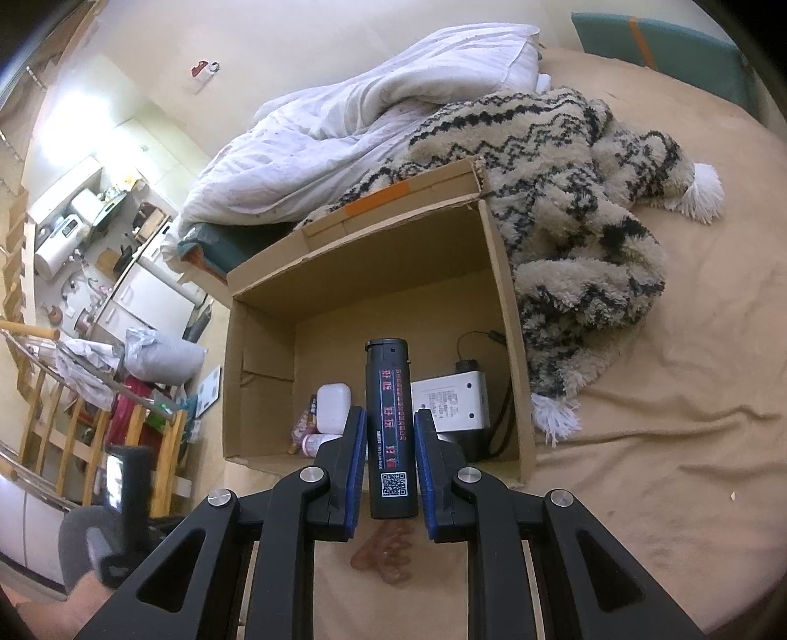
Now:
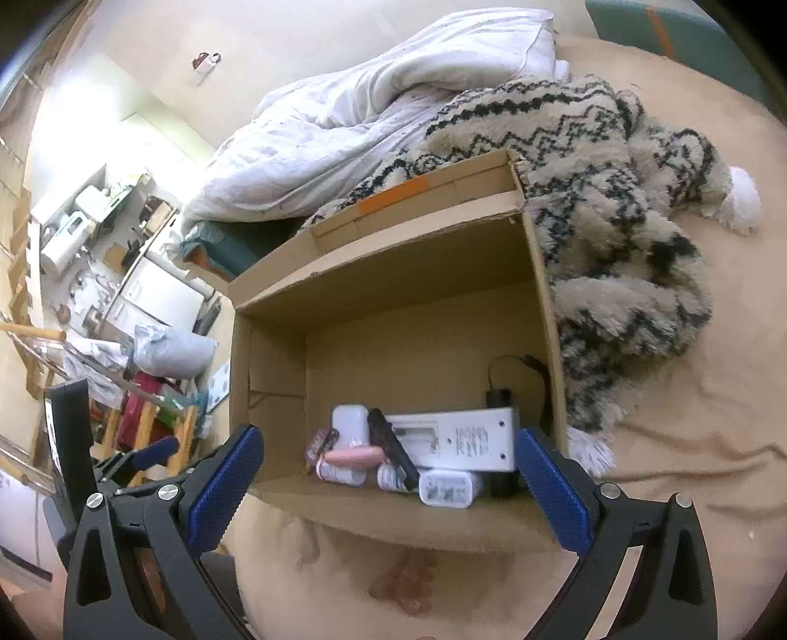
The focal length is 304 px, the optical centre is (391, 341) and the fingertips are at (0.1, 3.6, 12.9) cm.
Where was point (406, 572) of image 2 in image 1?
[385, 541]
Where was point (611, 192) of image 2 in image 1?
[570, 188]
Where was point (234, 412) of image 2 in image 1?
[227, 394]
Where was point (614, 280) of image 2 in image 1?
[569, 261]
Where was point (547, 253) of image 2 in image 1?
[511, 244]
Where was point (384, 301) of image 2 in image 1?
[366, 288]
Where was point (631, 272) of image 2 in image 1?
[586, 254]
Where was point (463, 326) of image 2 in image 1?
[436, 309]
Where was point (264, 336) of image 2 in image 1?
[257, 322]
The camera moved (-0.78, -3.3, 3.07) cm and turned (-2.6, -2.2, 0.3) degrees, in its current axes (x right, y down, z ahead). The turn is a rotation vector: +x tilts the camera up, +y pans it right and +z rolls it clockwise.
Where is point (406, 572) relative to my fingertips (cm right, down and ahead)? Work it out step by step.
Same point in image 1: (385, 541)
Lens distortion: too large to triangulate
Depth ≈ 21.1 cm
Right of the camera ≈ 1.3 cm
Down from the camera ≈ 20.3 cm
From the fingertips = (right, down, depth) − fingertips = (1.3, 20.3, 21.1) − (0.1, 3.6, 12.9) = (1.2, 16.7, 8.2) cm
Would closing now pinch that exact spot? no
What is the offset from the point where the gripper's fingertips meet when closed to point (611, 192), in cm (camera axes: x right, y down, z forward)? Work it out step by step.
Same point in image 1: (570, 188)
Lens distortion: too large to triangulate
Depth ≈ 18.5 cm
Right of the camera ≈ 18.9 cm
Down from the camera ≈ -12.8 cm
From the fingertips = (right, down, depth) − fingertips = (18.9, -12.8, 18.5) − (0.1, 3.6, 12.9) = (18.8, -16.4, 5.6) cm
Would closing now pinch that exact spot? no
